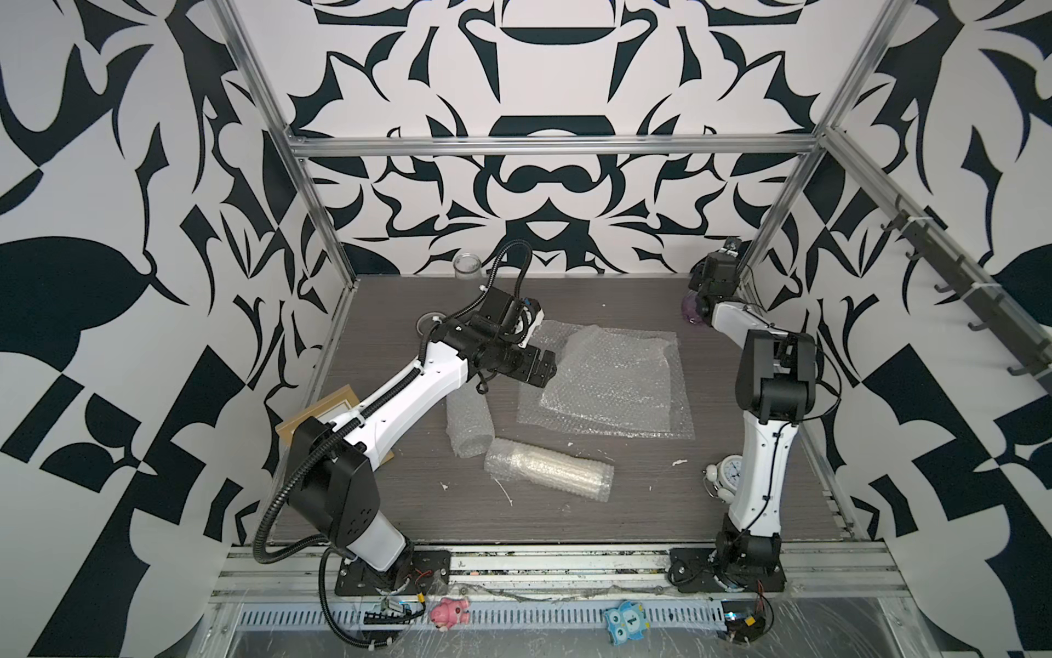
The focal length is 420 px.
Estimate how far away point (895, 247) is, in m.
0.773
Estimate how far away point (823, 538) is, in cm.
79.7
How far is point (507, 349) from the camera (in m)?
0.688
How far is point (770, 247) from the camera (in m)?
1.147
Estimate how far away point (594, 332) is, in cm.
105.2
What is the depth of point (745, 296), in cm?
125.3
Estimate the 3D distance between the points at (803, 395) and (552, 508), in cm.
49.6
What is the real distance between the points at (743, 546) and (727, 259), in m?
0.521
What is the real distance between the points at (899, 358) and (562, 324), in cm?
68.4
